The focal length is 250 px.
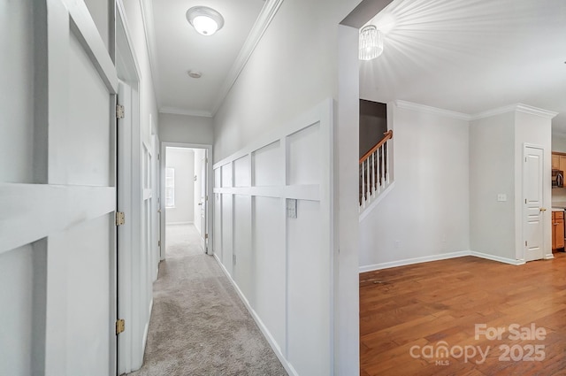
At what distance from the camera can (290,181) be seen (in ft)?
5.80

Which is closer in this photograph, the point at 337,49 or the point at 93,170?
the point at 93,170

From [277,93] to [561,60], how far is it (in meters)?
3.50

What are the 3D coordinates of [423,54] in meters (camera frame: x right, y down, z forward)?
(1.61, -1.53, 2.90)

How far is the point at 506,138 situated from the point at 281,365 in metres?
5.35

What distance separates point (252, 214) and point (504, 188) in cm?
480

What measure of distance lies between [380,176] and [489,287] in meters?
2.13

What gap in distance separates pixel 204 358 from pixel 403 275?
9.93ft

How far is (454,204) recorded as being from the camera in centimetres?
482

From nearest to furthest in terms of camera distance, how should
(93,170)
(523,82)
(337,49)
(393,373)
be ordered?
(93,170), (337,49), (393,373), (523,82)

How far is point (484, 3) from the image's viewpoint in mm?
2107

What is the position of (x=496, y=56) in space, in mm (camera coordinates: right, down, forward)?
(2454, -1514, 2900)

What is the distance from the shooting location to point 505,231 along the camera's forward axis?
452cm

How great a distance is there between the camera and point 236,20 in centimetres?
229

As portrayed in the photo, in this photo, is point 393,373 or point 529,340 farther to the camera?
point 529,340

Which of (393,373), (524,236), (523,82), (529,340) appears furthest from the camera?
(524,236)

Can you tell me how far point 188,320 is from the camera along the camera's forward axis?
8.05ft

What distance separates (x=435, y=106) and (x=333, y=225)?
14.5 ft

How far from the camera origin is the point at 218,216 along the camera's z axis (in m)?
4.19

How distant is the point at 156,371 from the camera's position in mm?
1777

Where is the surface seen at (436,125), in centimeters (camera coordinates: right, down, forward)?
(285, -116, 468)

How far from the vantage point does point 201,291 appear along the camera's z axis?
3.17 metres

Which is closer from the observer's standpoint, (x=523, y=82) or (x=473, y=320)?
(x=473, y=320)
